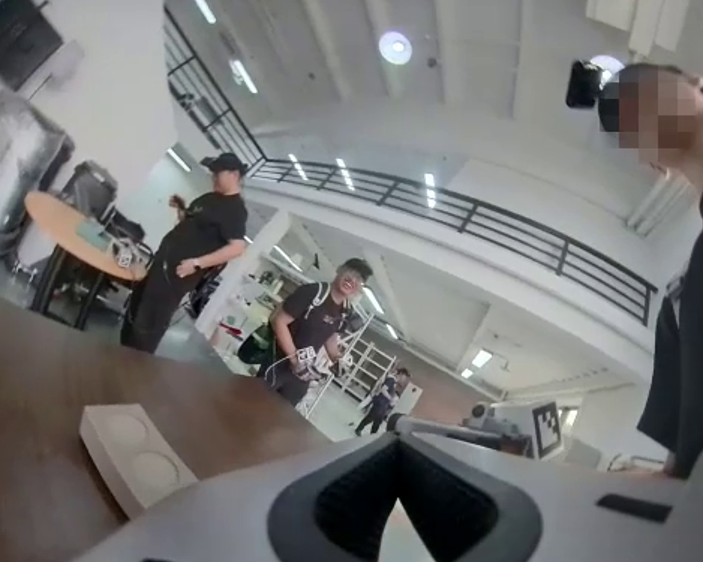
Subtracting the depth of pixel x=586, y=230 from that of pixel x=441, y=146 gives 1.72 meters.
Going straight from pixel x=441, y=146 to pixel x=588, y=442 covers 5.23 meters.
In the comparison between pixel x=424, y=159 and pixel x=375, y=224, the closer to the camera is pixel x=375, y=224.
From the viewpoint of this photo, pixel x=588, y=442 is 1.34 meters away.
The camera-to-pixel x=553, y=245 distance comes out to 2.04 meters.
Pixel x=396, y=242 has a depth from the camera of 2.61 meters.
